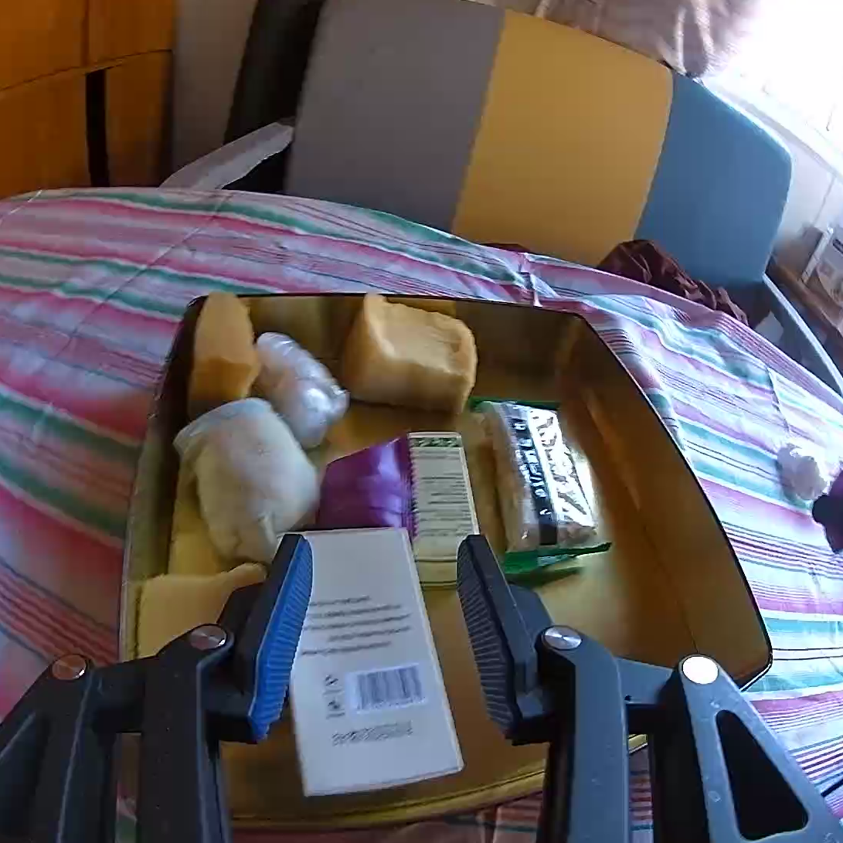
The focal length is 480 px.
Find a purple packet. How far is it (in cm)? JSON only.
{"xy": [367, 487], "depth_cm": 20.7}
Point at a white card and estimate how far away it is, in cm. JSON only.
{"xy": [371, 654], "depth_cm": 14.5}
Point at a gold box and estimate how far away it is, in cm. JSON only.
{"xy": [673, 499], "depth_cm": 23.8}
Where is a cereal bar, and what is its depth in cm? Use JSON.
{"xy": [540, 477], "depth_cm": 23.6}
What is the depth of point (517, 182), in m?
0.842
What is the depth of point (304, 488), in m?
0.209
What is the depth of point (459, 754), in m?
0.122
